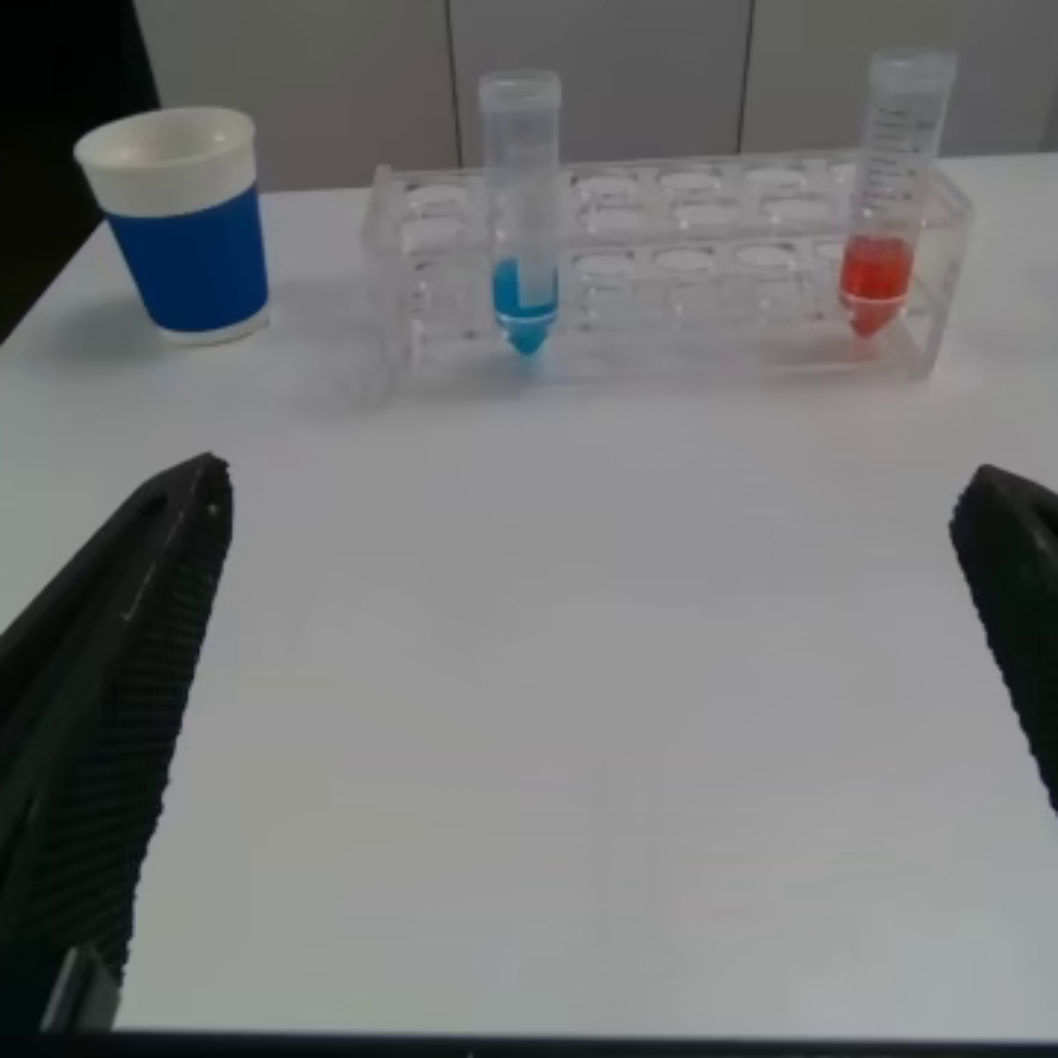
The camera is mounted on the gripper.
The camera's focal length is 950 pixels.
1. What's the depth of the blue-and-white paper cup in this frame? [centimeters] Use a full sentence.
The camera depth at the blue-and-white paper cup is 42.7 centimetres.
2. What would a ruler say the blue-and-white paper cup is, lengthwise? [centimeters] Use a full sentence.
The maximum extent of the blue-and-white paper cup is roughly 10.8 centimetres.
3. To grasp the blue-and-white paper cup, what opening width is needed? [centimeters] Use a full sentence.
The estimated width of the blue-and-white paper cup is 6.3 centimetres.
